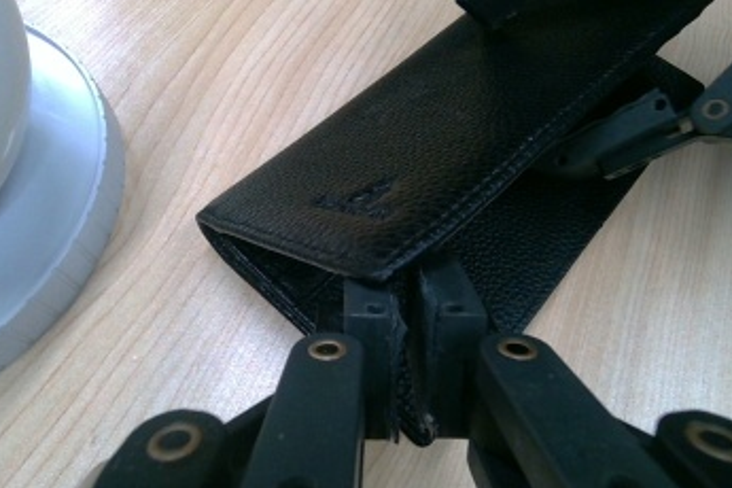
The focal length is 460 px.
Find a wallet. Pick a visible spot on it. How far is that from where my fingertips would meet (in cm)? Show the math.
Where the fingertips would meet: at (387, 281), depth ≈ 11.4 cm
Wallet: at (408, 181), depth ≈ 10.2 cm
Ahead = object depth − fingertip depth = 10.2 − 11.4 = -1.2 cm
Right of the fingertips ≈ 0.4 cm
Down from the fingertips ≈ -2.3 cm
Distance = √(ahead² + right² + down²) = √((-1.2)² + 0.4² + (-2.3)²) = 2.6 cm
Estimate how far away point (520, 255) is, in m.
0.15
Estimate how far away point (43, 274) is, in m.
0.14
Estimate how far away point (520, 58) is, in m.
0.14
